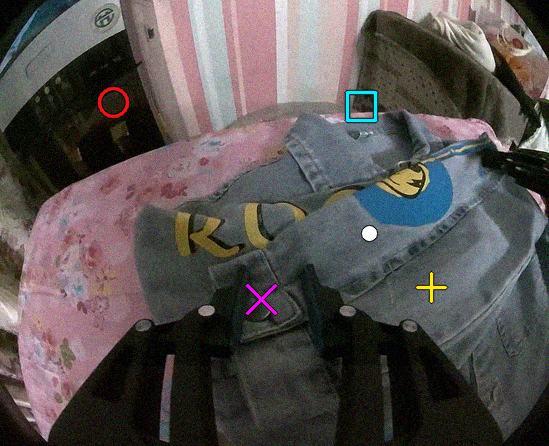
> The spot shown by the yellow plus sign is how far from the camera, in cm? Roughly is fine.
10 cm
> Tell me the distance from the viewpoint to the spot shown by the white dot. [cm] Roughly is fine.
12 cm
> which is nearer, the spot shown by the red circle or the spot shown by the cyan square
the spot shown by the red circle
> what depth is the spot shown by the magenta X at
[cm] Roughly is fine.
11 cm
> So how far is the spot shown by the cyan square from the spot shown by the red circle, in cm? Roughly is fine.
81 cm
